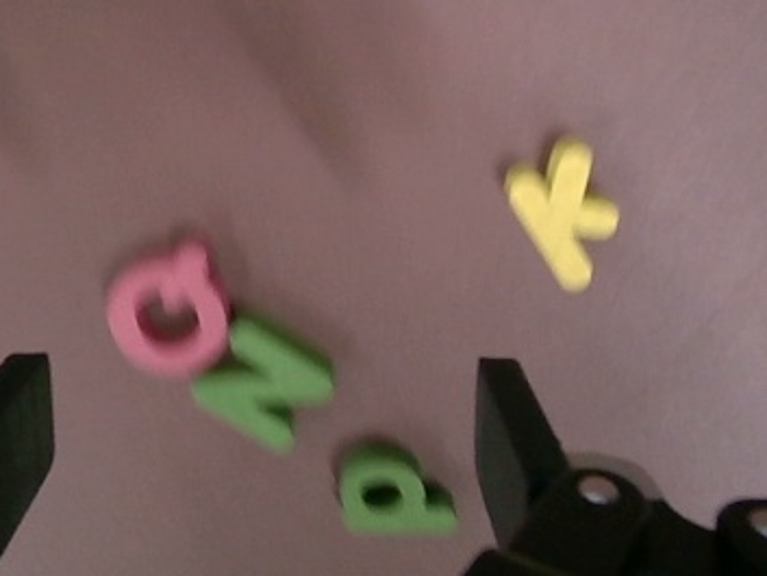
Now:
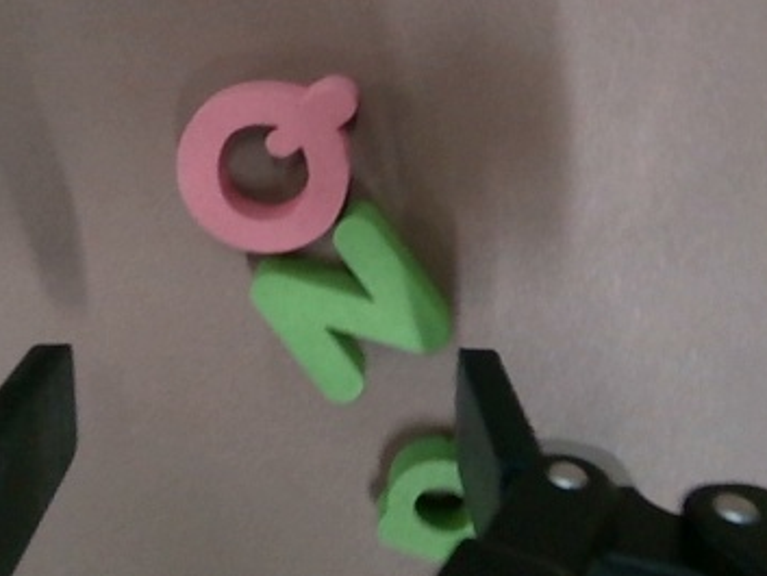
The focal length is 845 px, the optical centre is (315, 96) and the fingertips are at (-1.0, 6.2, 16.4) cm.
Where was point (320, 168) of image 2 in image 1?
[203, 306]
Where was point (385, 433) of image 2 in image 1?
[326, 456]
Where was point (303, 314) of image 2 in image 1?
[234, 401]
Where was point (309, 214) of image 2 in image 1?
[208, 338]
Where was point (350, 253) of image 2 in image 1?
[248, 353]
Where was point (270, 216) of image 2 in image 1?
[184, 348]
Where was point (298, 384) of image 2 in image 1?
[248, 446]
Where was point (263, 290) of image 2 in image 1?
[202, 395]
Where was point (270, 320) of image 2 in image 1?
[213, 413]
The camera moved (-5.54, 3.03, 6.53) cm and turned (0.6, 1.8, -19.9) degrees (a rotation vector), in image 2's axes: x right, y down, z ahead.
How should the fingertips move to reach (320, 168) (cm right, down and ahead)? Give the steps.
Same point in image 1: (203, 306)
Lens distortion: small
Corrected for the turn = (203, 306) rotated by (-0.6, -1.8, 19.9) degrees = (109, 261)
Parallax in x = 109 − 320 = -211 px
Pixels from centre = 109 − 315 = -206 px
Depth = (focal length × move right − pixels from centre × move ahead) ÷ parallax = (845 × (-5.54) − (-206) × 6.53) ÷ (-211) = (-4681.3 − (-1345.18)) ÷ (-211) = -3336.12 ÷ (-211) = 15.8 cm
Right of the camera = (x − centre x) × depth ÷ focal length = (320 − 315) × 15.8 ÷ 845 = 0.1 cm
Down from the camera = (y − centre y) × depth ÷ focal length = (168 − 96) × 15.8 ÷ 845 = 1.3 cm
Offset = (right, down, depth) − fingertips = (0.1, 1.3, 15.8) − (-1.0, 6.2, 16.4) = (1.1, -4.9, -0.6) cm
Between the fingers? no
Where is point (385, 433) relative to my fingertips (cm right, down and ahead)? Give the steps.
Same point in image 1: (326, 456)
Lens distortion: small
Corrected for the turn = (326, 456) rotated by (-0.6, -1.8, 19.9) degrees = (174, 445)
Parallax in x = 174 − 385 = -211 px
Pixels from centre = 174 − 315 = -141 px
Depth = (focal length × move right − pixels from centre × move ahead) ÷ parallax = (845 × (-5.54) − (-141) × 6.53) ÷ (-211) = (-4681.3 − (-920.73)) ÷ (-211) = -3760.57 ÷ (-211) = 17.8 cm
Right of the camera = (x − centre x) × depth ÷ focal length = (385 − 315) × 17.8 ÷ 845 = 1.5 cm
Down from the camera = (y − centre y) × depth ÷ focal length = (433 − 96) × 17.8 ÷ 845 = 7.1 cm
Offset = (right, down, depth) − fingertips = (1.5, 7.1, 17.8) − (-1.0, 6.2, 16.4) = (2.5, 0.9, 1.4) cm
Between the fingers? maybe
